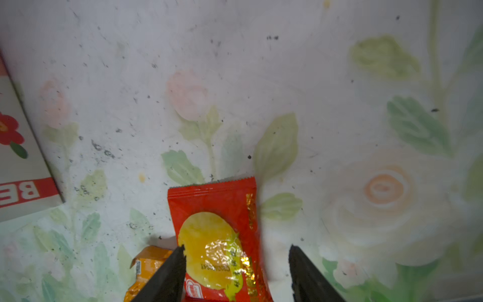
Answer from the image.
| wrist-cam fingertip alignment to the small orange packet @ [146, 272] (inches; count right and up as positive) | -3.3, -2.8 |
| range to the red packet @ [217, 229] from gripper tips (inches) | 1.7 |
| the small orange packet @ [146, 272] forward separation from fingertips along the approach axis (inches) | 1.5 |
